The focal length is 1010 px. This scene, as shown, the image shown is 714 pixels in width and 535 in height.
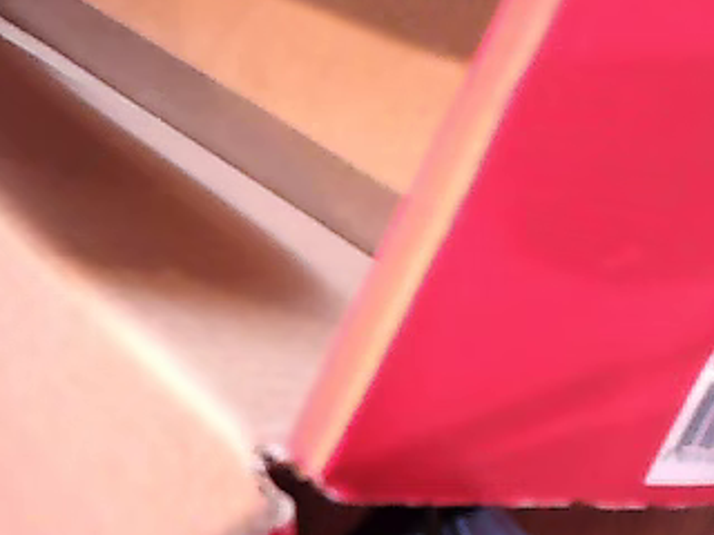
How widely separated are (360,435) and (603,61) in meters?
0.04

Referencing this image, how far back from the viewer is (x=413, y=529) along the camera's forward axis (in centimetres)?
11.1

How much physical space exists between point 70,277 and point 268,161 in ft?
0.46

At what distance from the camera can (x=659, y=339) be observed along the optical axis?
121 millimetres

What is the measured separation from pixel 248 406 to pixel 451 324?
0.03 m

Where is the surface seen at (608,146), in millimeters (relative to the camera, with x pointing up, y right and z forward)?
(12, 24, 96)

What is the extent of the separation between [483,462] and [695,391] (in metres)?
0.04

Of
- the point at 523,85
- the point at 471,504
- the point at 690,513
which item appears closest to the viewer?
the point at 523,85

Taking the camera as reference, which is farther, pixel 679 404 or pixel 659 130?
pixel 679 404

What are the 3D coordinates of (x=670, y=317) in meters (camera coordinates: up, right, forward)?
(-0.006, 0.038, 0.120)

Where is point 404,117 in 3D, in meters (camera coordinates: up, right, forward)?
(0.035, 0.011, 0.236)

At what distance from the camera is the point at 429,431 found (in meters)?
0.10

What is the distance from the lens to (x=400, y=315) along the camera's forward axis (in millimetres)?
88

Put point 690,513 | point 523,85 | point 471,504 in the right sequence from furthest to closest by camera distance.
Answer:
1. point 690,513
2. point 471,504
3. point 523,85

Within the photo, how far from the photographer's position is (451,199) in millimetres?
86

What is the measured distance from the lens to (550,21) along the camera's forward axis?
0.271ft

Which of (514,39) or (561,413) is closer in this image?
(514,39)

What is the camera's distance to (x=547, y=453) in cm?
11.6

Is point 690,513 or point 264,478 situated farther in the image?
point 690,513

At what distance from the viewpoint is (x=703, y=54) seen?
0.322ft

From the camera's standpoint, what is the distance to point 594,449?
12.3 cm

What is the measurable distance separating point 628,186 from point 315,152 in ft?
0.52
